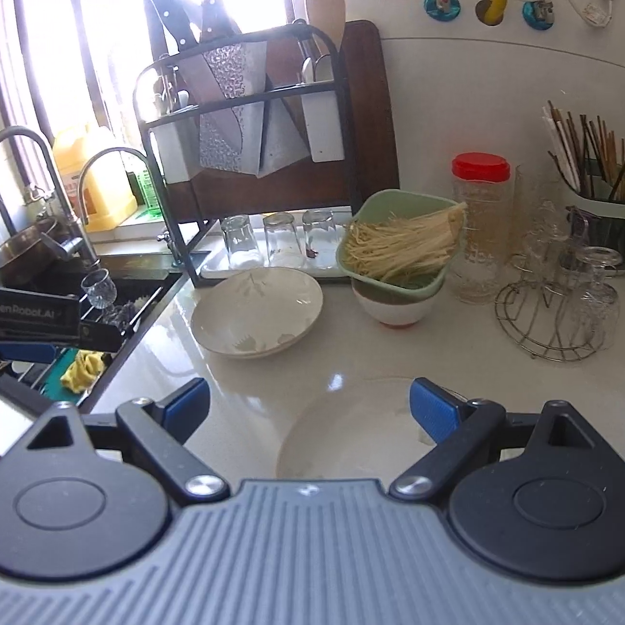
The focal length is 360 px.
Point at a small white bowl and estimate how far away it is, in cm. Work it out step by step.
Location: (394, 311)
Edge pixels: (357, 300), (426, 315)
Size in pixels = sqrt((426 - 357)^2 + (315 - 300)^2) = 71 px
Physical size: about 8.5 cm
Depth = focal length * physical size / size in pixels = 360 * 8.5 / 71 = 43.1 cm
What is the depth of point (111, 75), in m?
0.657
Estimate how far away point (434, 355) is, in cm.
40.0
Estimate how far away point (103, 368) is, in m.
0.558
